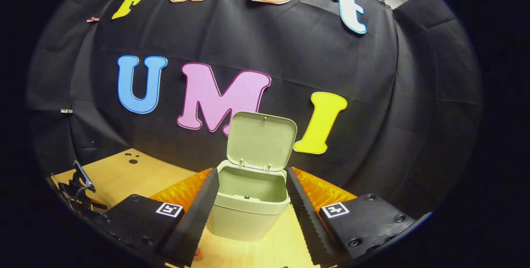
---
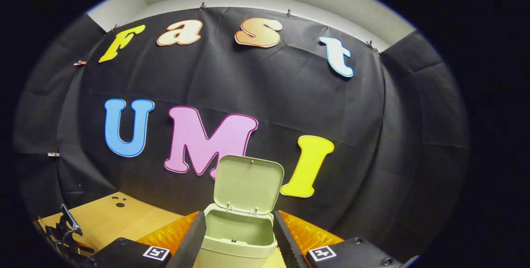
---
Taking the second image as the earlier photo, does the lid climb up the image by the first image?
yes
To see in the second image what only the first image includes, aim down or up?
down
